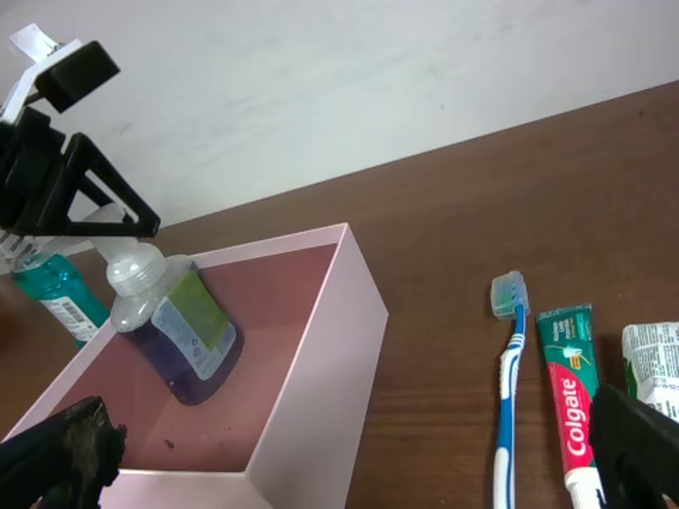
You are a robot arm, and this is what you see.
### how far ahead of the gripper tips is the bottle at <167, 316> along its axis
22.0 cm

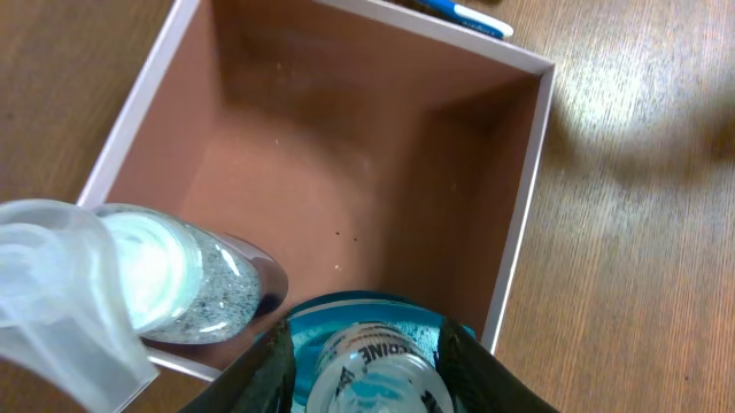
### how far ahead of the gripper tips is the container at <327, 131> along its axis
19.7 cm

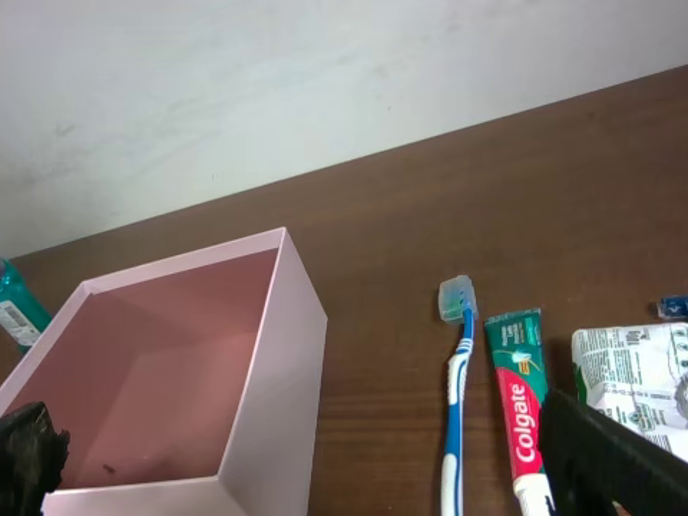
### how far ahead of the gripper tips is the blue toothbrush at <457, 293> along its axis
21.6 cm

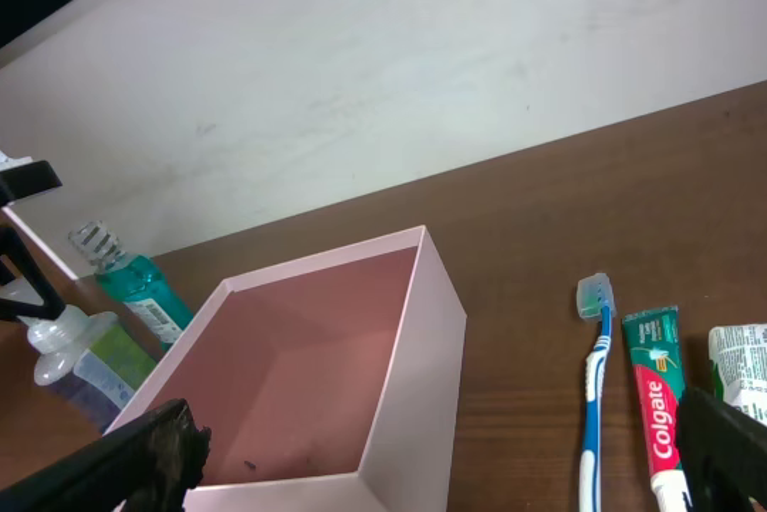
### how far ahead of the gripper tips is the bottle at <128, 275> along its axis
29.9 cm

